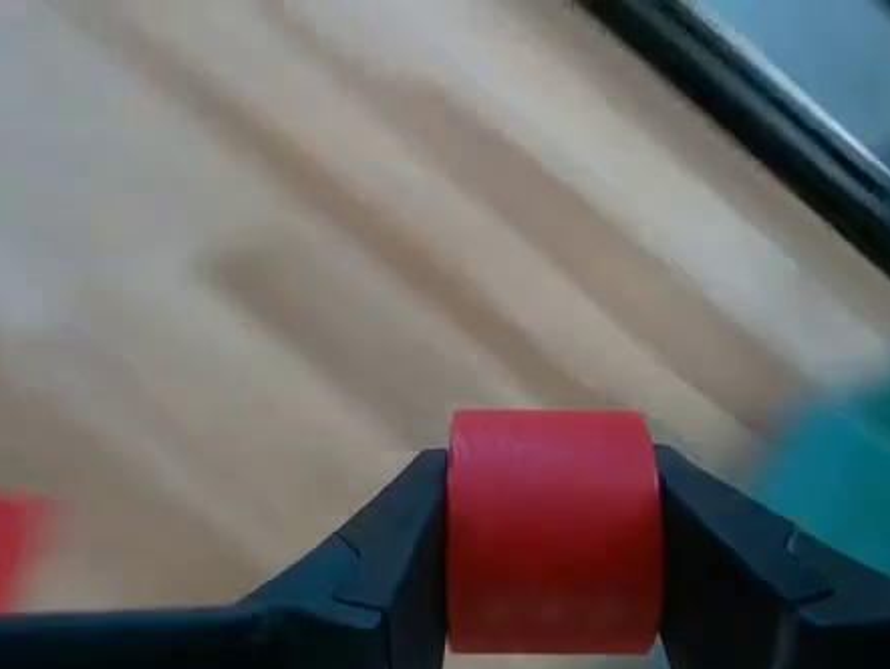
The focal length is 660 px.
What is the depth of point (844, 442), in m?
0.25
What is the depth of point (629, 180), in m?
0.26
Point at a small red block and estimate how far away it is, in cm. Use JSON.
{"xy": [552, 528], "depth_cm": 8.6}
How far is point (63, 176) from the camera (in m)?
0.22
